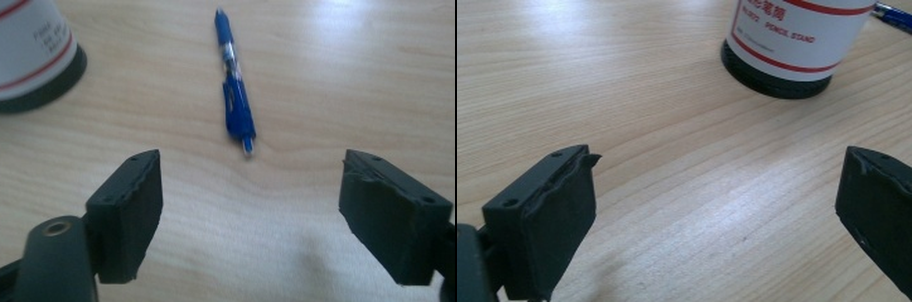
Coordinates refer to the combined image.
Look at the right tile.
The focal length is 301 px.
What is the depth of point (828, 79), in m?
0.21
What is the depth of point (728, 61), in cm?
20.9
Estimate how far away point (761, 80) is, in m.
0.20
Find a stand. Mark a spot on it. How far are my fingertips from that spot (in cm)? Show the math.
Where the fingertips would meet: pixel (724, 170), depth ≈ 11.2 cm
Stand: pixel (796, 42), depth ≈ 17.3 cm
Forward = object depth - fingertip depth = 17.3 - 11.2 = 6.1 cm
Right of the fingertips ≈ 4.7 cm
Down from the fingertips ≈ -7.4 cm
Total distance = √(forward² + right² + down²) = √(6.1² + 4.7² + (-7.4)²) = 10.7 cm
